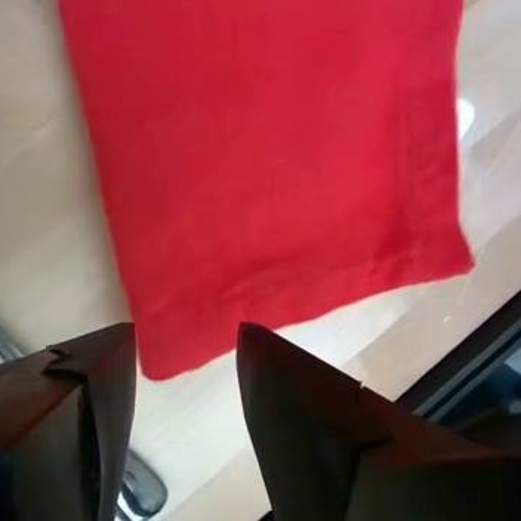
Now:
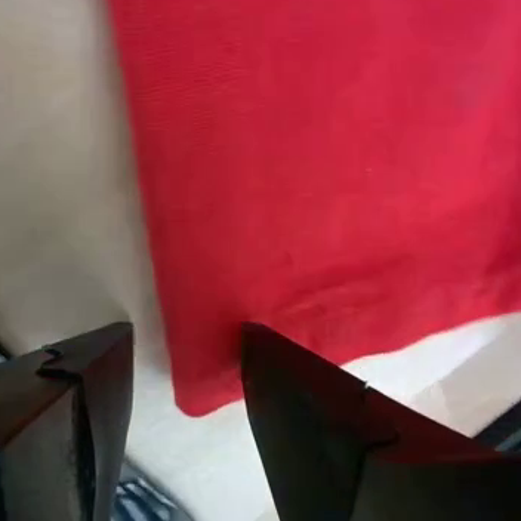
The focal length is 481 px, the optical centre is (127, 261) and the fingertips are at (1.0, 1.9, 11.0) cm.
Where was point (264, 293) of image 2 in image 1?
[204, 279]
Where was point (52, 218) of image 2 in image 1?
[34, 224]
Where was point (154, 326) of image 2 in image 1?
[119, 305]
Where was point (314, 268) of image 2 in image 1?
[243, 258]
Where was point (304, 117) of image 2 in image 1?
[224, 143]
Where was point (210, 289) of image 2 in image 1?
[162, 278]
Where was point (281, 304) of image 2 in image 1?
[219, 288]
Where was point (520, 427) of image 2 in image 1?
[438, 384]
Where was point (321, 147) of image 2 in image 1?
[240, 164]
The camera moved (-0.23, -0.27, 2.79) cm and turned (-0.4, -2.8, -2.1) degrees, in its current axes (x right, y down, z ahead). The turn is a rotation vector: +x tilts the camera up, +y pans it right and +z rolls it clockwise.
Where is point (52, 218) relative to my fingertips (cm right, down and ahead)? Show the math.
In image 1: (34, 224)
Lens distortion: small
Corrected for the turn = (34, 224) rotated by (0.4, 2.8, 2.1) degrees = (60, 218)
Parallax in x = 60 - 52 = 8 px, too small to triangulate
Depth by eye: about 9.7 cm
Right of the camera = (x - centre x) * depth / focal length = (52 - 127) * 9.7 / 481 = -1.5 cm
Down from the camera = (y - centre y) * depth / focal length = (218 - 261) * 9.7 / 481 = -0.9 cm
From the fingertips = (right, down, depth) - fingertips = (-1.5, -0.9, 9.7) - (1.0, 1.9, 11.0) = (-2.5, -2.8, -1.3) cm
Would closing now pinch that exact spot? no
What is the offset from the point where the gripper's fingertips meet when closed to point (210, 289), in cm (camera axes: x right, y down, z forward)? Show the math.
In image 1: (162, 278)
Lens distortion: small
Corrected for the turn = (162, 278) rotated by (0.4, 2.8, 2.1) degrees = (185, 276)
Parallax in x = 185 - 210 = -25 px
Pixels from centre = 185 - 127 = 58 px
Depth = (focal length * move right - pixels from centre * move ahead) / parallax = (481 * (-0.23) - 58 * 2.79) / (-25) = (-110.63 - 161.82) / (-25) = -272.45 / (-25) = 10.9 cm
Right of the camera = (x - centre x) * depth / focal length = (210 - 127) * 10.9 / 481 = 1.9 cm
Down from the camera = (y - centre y) * depth / focal length = (289 - 261) * 10.9 / 481 = 0.6 cm
From the fingertips = (right, down, depth) - fingertips = (1.9, 0.6, 10.9) - (1.0, 1.9, 11.0) = (0.9, -1.3, -0.1) cm
Would closing now pinch that exact spot? maybe
